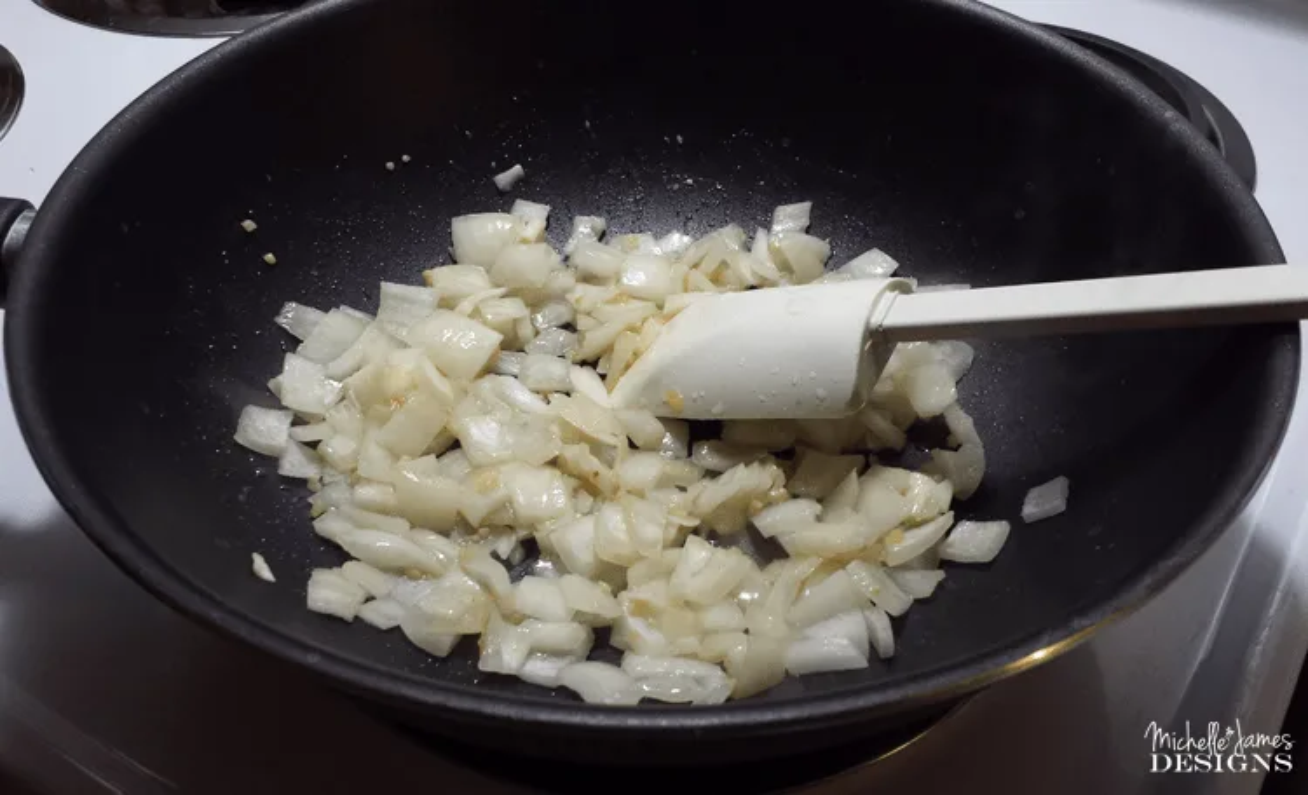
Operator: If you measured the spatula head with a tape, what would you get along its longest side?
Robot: 0.083 m
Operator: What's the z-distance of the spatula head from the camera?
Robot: 0.387 m
